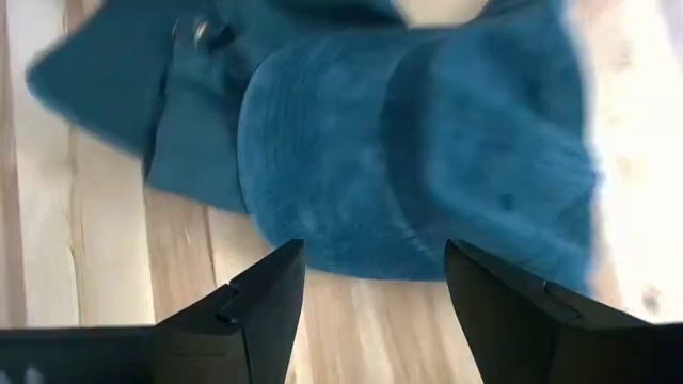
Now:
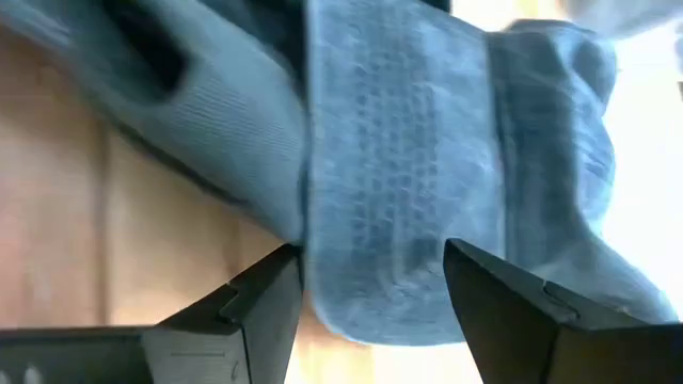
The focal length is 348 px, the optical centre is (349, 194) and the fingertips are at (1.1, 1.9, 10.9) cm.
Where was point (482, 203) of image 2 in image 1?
[368, 185]
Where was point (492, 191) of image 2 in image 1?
[377, 177]
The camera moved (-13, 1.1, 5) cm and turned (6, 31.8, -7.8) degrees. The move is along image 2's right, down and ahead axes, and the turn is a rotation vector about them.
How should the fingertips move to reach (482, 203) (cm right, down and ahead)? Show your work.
In image 1: (368, 185)
Lens distortion: small
Corrected for the turn = (368, 185) rotated by (-6, -31.8, 7.8) degrees = (157, 212)
Shift in x = 157 - 482 = -325 px
Pixels from centre = 157 - 349 = -192 px
Depth = (focal length * move right - pixels from centre * move ahead) / shift = (348 * (-13) - (-192) * 5) / (-325) = (-4524 - (-960)) / (-325) = -3564 / (-325) = 11.0 cm
Right of the camera = (x - centre x) * depth / focal length = (482 - 349) * 11.0 / 348 = 4.2 cm
Down from the camera = (y - centre y) * depth / focal length = (203 - 194) * 11.0 / 348 = 0.3 cm
From the fingertips = (right, down, depth) - fingertips = (4.2, 0.3, 11.0) - (1.1, 1.9, 10.9) = (3.1, -1.6, 0.1) cm
Between the fingers? maybe
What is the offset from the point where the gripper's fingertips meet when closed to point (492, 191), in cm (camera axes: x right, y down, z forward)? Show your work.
In image 1: (377, 177)
Lens distortion: small
Corrected for the turn = (377, 177) rotated by (-6, -31.8, 7.8) degrees = (170, 204)
Shift in x = 170 - 492 = -322 px
Pixels from centre = 170 - 349 = -179 px
Depth = (focal length * move right - pixels from centre * move ahead) / shift = (348 * (-13) - (-179) * 5) / (-322) = (-4524 - (-895)) / (-322) = -3629 / (-322) = 11.3 cm
Right of the camera = (x - centre x) * depth / focal length = (492 - 349) * 11.3 / 348 = 4.6 cm
Down from the camera = (y - centre y) * depth / focal length = (191 - 194) * 11.3 / 348 = -0.1 cm
From the fingertips = (right, down, depth) - fingertips = (4.6, -0.1, 11.3) - (1.1, 1.9, 10.9) = (3.5, -2.0, 0.4) cm
Between the fingers? maybe
